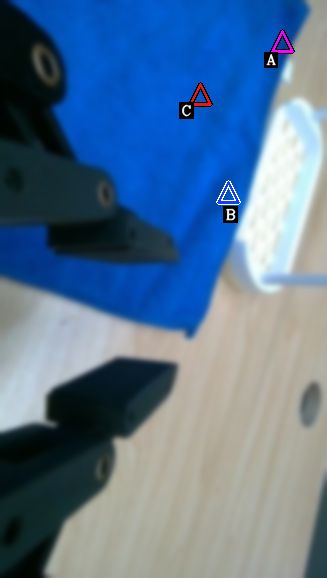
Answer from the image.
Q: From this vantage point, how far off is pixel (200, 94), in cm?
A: ~19.5 cm
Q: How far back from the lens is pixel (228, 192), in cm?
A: ~20.1 cm
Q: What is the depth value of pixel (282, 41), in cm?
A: ~24.2 cm
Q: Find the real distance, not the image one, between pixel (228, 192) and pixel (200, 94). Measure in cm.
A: ~6.6 cm
